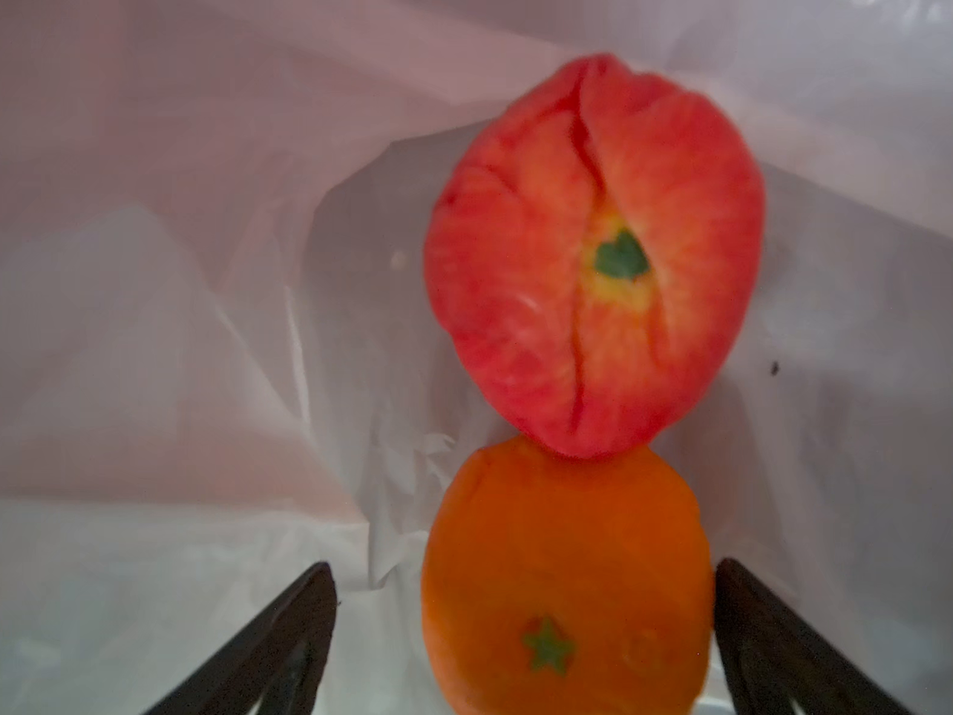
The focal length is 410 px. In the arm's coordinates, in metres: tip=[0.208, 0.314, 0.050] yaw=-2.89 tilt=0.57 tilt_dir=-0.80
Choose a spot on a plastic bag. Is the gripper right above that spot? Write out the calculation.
Plastic bag: pixel (930, 132)
Spot straight below the gripper: (520, 590)
Gap right in the image ≈ 0.099 m
Gap up in the image ≈ 0.108 m
Image right, in the arm's axes = (cos(yaw), sin(yaw)) = (cos(-2.89), sin(-2.89)) = (-0.969, -0.249)
Image up, in the arm's axes = (-sin(yaw), cos(yaw)) = (0.249, -0.969)
Move = gap right * image right + gap up * image up = 0.099 * (-0.969, -0.249) + 0.108 * (0.249, -0.969) = (-0.069, -0.129) m
New position = tip + move = (0.208, 0.314) + (-0.069, -0.129) = (0.139, 0.185) m
Length of the move = sqrt((-0.069)^2 + (-0.129)^2) = 0.146 m
Lined up (within 0.02 m)? 0.146 >= 0.02, so no
